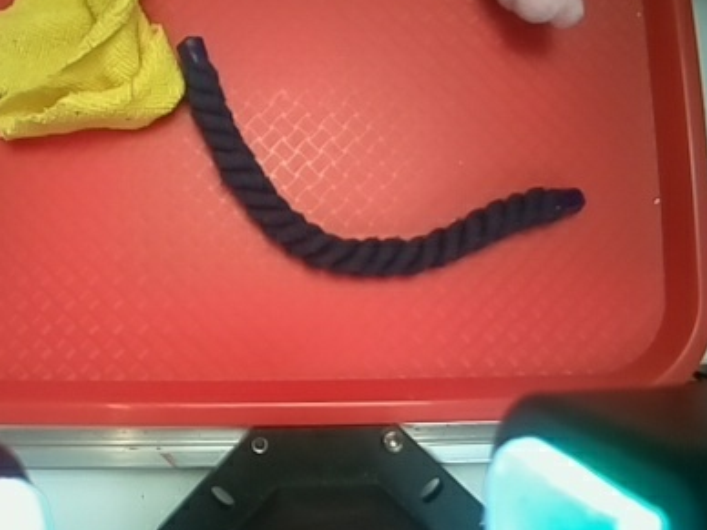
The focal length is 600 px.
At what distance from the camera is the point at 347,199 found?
290 millimetres

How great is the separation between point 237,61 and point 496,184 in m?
0.139

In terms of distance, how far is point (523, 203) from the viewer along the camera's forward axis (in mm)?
289

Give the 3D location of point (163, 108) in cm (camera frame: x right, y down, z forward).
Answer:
(-8.6, -7.2, 26.8)

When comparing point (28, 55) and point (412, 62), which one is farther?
point (412, 62)

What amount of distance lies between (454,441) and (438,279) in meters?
0.076

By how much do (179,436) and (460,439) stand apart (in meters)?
0.131

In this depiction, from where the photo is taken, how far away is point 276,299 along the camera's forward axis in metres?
0.281

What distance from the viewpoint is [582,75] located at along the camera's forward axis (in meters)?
0.313

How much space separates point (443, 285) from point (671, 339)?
11.3cm

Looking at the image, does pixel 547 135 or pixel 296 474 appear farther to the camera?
pixel 547 135

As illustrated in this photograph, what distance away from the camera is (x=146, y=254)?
0.274 metres

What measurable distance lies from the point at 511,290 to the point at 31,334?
0.750 feet

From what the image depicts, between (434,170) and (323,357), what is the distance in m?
0.105

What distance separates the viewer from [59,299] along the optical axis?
0.266 meters

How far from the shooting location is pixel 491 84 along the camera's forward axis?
0.305m

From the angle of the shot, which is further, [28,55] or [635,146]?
[635,146]

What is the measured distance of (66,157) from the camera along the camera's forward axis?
10.69 inches

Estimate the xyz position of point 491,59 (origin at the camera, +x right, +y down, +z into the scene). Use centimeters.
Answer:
(6.9, -10.2, 30.6)

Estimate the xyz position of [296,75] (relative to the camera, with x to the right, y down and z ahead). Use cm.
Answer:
(-2.7, -9.2, 29.1)

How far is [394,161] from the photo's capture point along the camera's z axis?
295 millimetres
